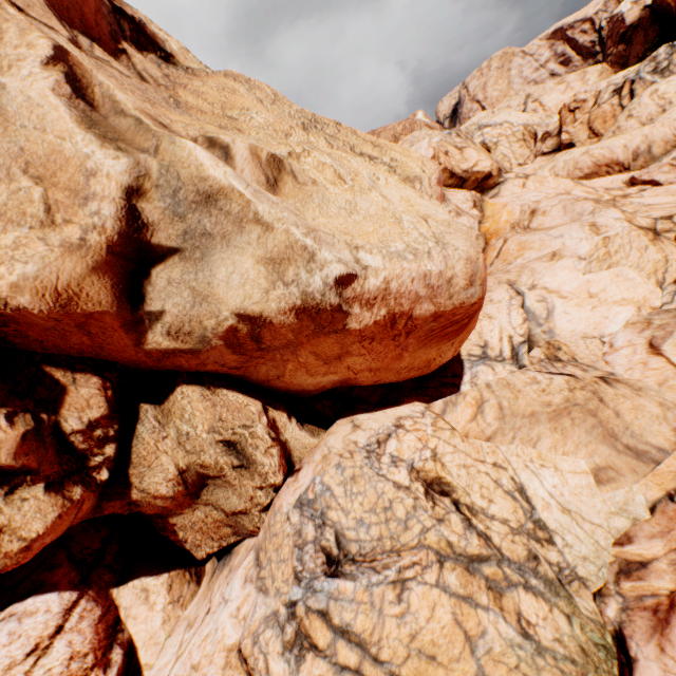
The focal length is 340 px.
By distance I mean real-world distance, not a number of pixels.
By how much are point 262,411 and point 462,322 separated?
200 inches

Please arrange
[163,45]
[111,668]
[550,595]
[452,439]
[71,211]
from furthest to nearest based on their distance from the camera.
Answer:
[163,45] > [111,668] > [452,439] > [550,595] > [71,211]

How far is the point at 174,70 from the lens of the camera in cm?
1311

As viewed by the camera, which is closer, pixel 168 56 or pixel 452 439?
pixel 452 439

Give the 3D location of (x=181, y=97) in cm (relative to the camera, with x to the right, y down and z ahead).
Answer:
(-511, -783, 1102)

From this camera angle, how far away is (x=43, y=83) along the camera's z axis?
18.2 ft

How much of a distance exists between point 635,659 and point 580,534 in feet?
6.56

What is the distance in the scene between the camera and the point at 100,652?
864cm

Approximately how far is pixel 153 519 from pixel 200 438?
3962 millimetres

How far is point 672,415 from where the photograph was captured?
25.3 feet

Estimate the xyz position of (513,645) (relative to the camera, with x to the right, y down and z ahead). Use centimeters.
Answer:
(286, 500, 549)

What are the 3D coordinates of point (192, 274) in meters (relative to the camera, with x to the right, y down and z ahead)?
(-2.62, -1.15, 6.09)

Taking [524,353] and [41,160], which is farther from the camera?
[524,353]

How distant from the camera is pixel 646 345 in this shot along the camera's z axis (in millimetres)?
9102

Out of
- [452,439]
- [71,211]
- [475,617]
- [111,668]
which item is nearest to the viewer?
[71,211]

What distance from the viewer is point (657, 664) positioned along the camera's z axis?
5.19 meters

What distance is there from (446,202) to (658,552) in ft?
46.7

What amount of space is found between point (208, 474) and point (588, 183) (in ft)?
68.2

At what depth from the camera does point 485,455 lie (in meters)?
8.02

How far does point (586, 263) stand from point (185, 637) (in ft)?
53.2

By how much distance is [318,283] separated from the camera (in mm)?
5324

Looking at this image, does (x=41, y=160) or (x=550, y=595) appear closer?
(x=41, y=160)

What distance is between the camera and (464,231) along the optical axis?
6.71m
